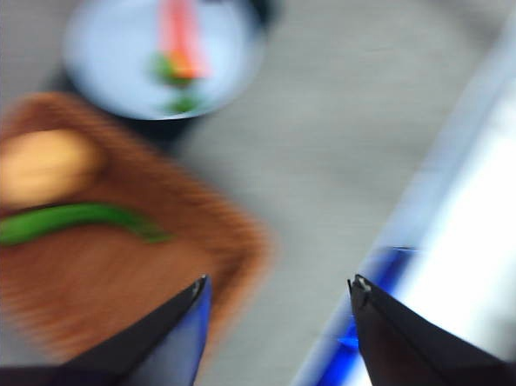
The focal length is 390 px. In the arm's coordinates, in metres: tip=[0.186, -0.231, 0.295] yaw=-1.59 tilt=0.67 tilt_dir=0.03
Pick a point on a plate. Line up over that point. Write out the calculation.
Plate: at (110, 70)
Spot straight below the gripper: (293, 319)
Error right in the picture ≈ -0.209 m
Error up in the picture ≈ 0.282 m
Picture right, in the arm's axes = (cos(yaw), sin(yaw)) = (cos(-1.59), sin(-1.59)) = (-0.019, -1.000)
Picture up, in the arm's axes = (-sin(yaw), cos(yaw)) = (1.000, -0.019)
Move = error right × picture right + error up × picture up = -0.209 × (-0.019, -1.000) + 0.282 × (1.000, -0.019) = (0.286, 0.204) m
Goal = tip + move = (0.186, -0.231) + (0.286, 0.204) = (0.472, -0.027) m
Length of the move = √(0.286² + 0.204²) = 0.351 m
Already lined up (within 0.02 m)? 0.351 ≥ 0.02, so no
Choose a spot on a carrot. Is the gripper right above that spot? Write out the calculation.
Carrot: at (180, 39)
Spot straight below the gripper: (293, 319)
Error right in the picture ≈ -0.133 m
Error up in the picture ≈ 0.330 m
Picture right, in the arm's axes = (cos(yaw), sin(yaw)) = (cos(-1.59), sin(-1.59)) = (-0.019, -1.000)
Picture up, in the arm's axes = (-sin(yaw), cos(yaw)) = (1.000, -0.019)
Move = error right × picture right + error up × picture up = -0.133 × (-0.019, -1.000) + 0.330 × (1.000, -0.019) = (0.333, 0.127) m
Goal = tip + move = (0.186, -0.231) + (0.333, 0.127) = (0.519, -0.104) m
Length of the move = √(0.333² + 0.127²) = 0.356 m
Lined up (within 0.02 m)? 0.356 ≥ 0.02, so no
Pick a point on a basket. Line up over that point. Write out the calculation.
Basket: at (128, 288)
Spot straight below the gripper: (293, 319)
Error right in the picture ≈ -0.166 m
Error up in the picture ≈ 0.031 m
Picture right, in the arm's axes = (cos(yaw), sin(yaw)) = (cos(-1.59), sin(-1.59)) = (-0.019, -1.000)
Picture up, in the arm's axes = (-sin(yaw), cos(yaw)) = (1.000, -0.019)
Move = error right × picture right + error up × picture up = -0.166 × (-0.019, -1.000) + 0.031 × (1.000, -0.019) = (0.034, 0.165) m
Goal = tip + move = (0.186, -0.231) + (0.034, 0.165) = (0.220, -0.066) m
Length of the move = √(0.034² + 0.165²) = 0.168 m
Already lined up (within 0.02 m)? 0.168 ≥ 0.02, so no
